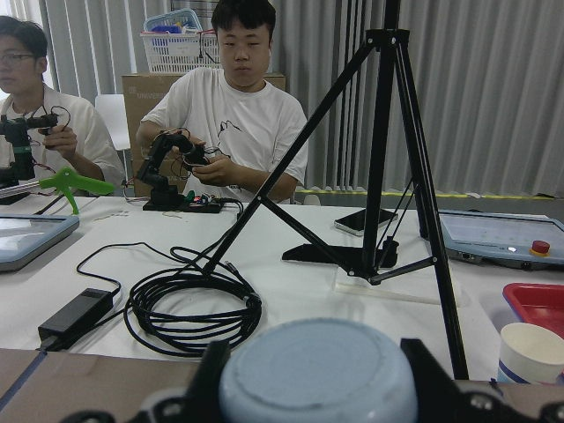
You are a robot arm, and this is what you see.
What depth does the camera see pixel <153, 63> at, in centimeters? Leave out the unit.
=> 242
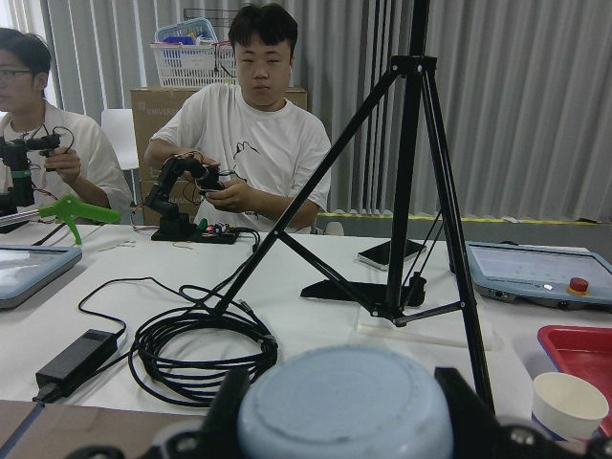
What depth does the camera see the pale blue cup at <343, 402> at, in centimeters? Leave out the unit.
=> 12
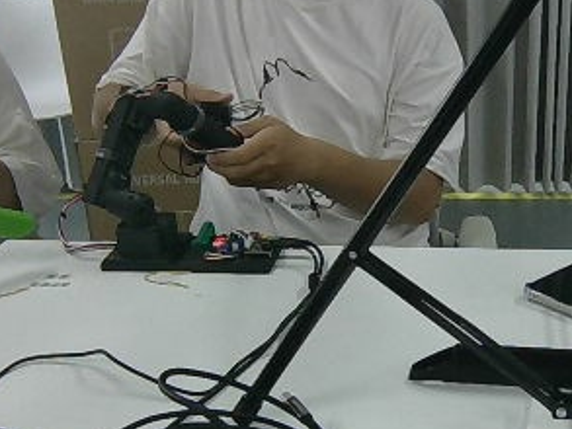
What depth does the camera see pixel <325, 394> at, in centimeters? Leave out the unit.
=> 80
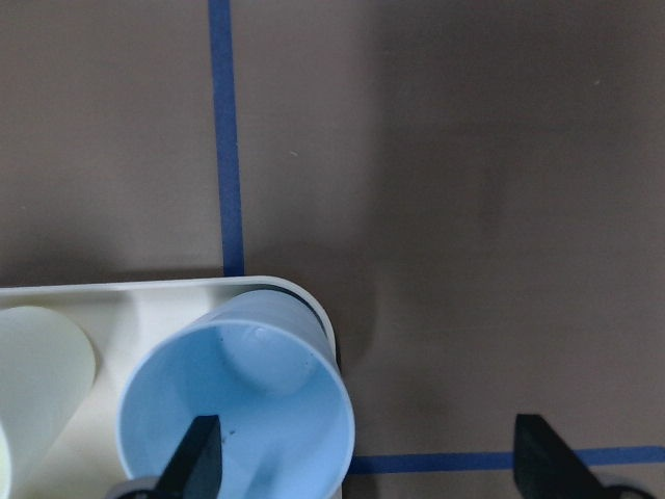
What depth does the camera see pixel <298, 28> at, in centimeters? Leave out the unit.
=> 21
